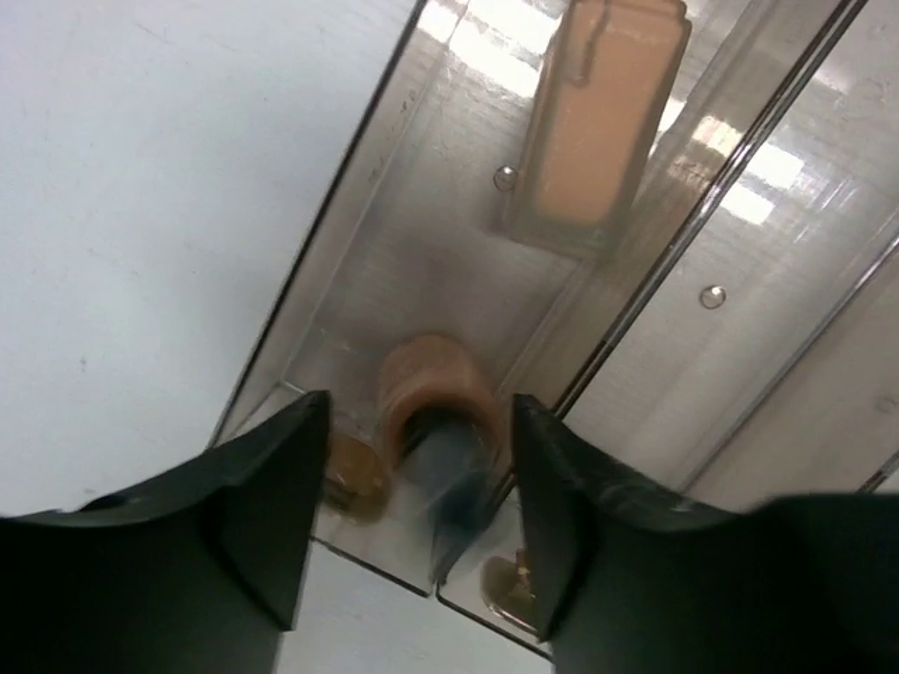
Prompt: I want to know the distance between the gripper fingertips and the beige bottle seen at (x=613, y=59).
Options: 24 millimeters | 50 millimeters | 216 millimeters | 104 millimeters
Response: 104 millimeters

